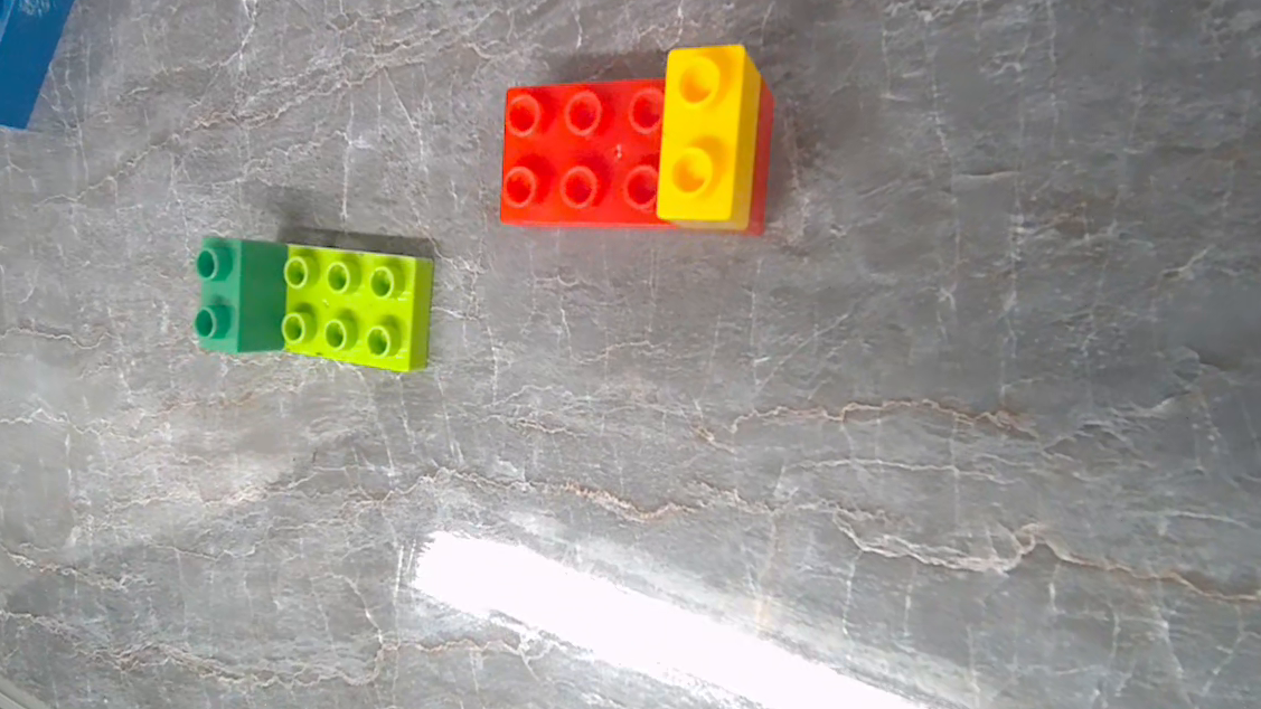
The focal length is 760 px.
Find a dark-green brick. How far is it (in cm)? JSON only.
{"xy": [238, 296], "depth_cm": 22.2}
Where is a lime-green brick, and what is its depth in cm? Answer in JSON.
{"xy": [356, 309], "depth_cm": 22.7}
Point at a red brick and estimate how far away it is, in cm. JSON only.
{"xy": [579, 150], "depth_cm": 18.4}
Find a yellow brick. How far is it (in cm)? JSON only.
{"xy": [702, 132], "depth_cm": 15.2}
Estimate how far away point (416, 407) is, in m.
0.23
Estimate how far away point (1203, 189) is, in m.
0.15
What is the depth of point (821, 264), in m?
0.18
